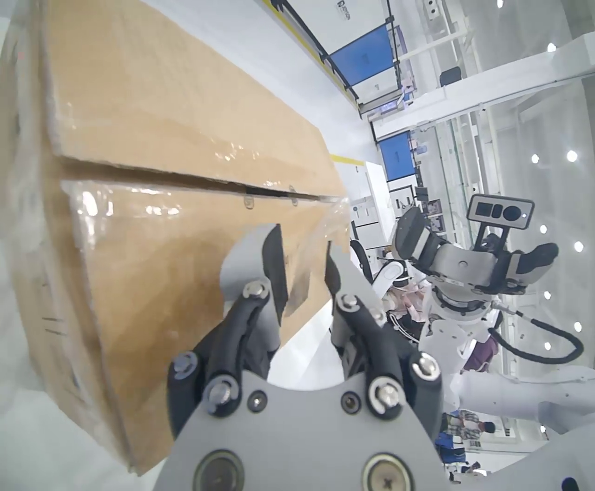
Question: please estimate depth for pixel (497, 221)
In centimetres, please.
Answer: 25.8 centimetres

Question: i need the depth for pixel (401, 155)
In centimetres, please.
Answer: 589.5 centimetres

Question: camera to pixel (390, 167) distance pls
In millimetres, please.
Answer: 6084 millimetres

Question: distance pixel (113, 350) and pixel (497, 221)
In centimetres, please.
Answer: 35.9 centimetres

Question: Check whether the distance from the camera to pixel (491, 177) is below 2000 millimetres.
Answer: no

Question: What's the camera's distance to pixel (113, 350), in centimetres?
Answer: 7.8 centimetres

